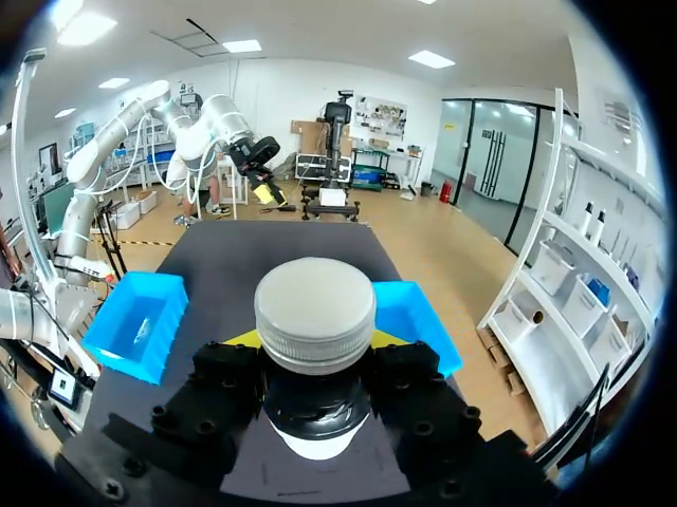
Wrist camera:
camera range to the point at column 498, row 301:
1.16 m.
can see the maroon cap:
No.
